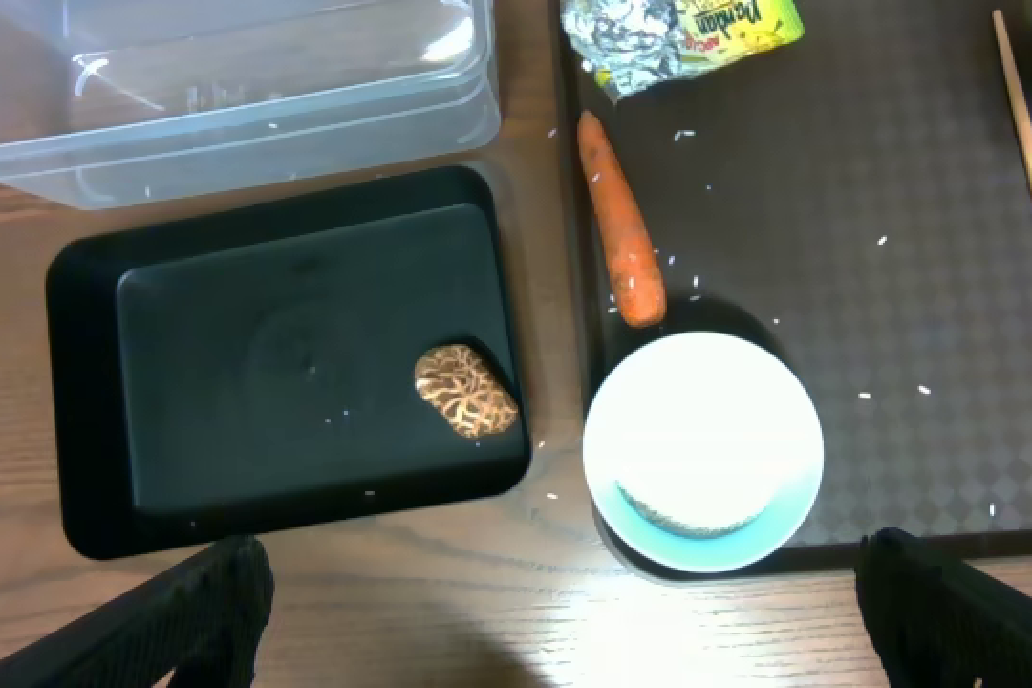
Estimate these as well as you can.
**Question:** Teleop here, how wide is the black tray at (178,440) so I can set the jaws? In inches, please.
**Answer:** 10.6 in.

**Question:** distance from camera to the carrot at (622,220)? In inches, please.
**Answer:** 13.9 in.

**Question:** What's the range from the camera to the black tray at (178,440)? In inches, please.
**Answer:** 15.1 in.

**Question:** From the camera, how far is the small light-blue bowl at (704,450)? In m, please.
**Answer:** 0.346 m.

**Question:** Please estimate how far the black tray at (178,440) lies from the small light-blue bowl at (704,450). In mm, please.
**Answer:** 321 mm.

